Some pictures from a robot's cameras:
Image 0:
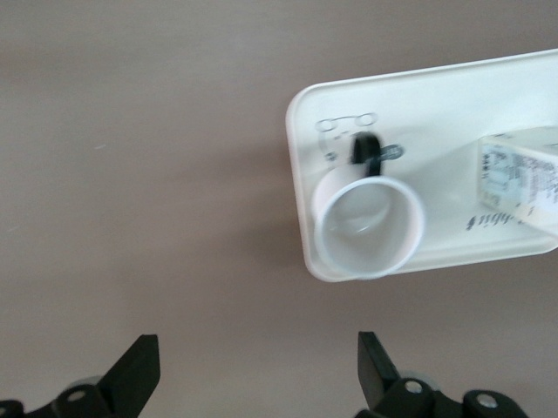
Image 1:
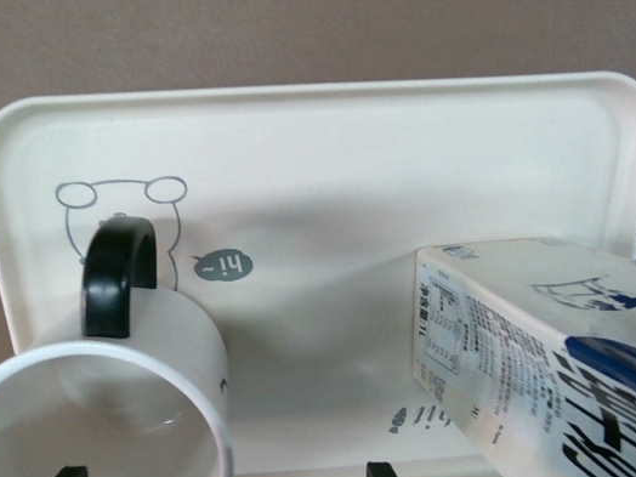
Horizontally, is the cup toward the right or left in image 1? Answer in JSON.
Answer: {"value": "left"}
